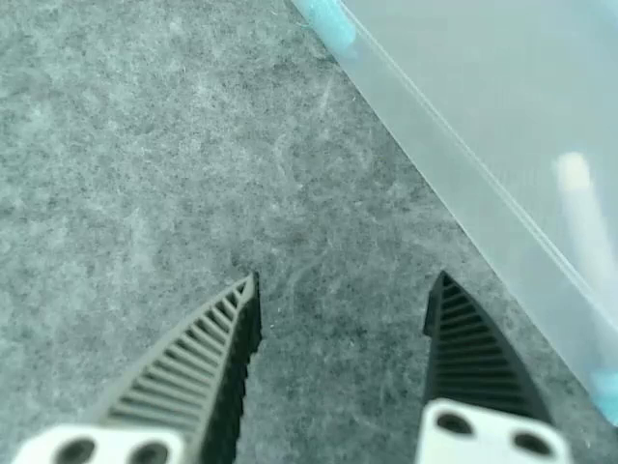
the point at (342, 190) depth (cm):
17
the point at (216, 240) depth (cm):
16
the point at (458, 68) depth (cm):
19
the point at (377, 377) depth (cm):
15
